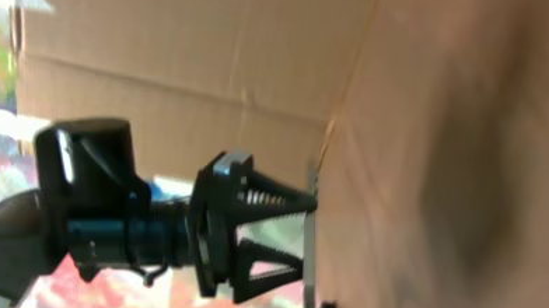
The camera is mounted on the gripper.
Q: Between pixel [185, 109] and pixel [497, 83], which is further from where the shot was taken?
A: Pixel [185, 109]
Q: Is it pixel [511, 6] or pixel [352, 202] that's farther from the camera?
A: Pixel [352, 202]
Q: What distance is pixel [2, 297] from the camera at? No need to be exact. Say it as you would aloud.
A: Thirty-eight centimetres
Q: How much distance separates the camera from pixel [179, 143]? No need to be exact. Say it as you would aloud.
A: Ninety-four centimetres
